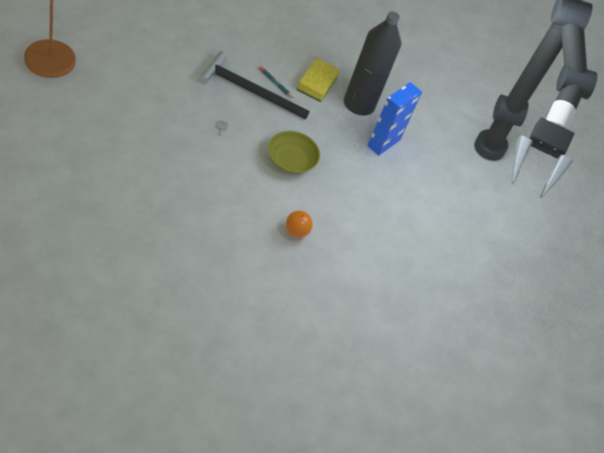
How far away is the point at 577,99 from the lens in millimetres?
2336

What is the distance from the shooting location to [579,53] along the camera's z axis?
233.1 cm

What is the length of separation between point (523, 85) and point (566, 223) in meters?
0.387

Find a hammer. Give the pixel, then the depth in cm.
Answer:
(248, 85), 267.5 cm

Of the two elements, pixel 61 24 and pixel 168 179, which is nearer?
pixel 168 179

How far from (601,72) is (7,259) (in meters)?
1.781

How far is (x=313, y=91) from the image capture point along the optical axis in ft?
8.891

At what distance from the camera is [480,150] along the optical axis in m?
2.727

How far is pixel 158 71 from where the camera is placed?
2.666 metres

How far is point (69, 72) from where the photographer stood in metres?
2.586

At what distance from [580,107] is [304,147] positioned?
33.58 inches

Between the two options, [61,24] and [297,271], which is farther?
[61,24]

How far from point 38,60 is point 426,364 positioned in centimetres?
119.4

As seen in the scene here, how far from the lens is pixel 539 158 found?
109.57 inches

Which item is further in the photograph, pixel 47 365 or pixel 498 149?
pixel 498 149

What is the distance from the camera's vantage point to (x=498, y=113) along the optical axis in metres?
2.617

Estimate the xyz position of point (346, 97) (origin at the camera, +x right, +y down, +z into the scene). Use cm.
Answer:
(11.7, -33.6, 272.1)

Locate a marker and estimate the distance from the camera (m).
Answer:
[275,81], 2.720 m

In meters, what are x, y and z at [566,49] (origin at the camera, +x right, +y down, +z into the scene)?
(0.590, -0.395, 2.338)
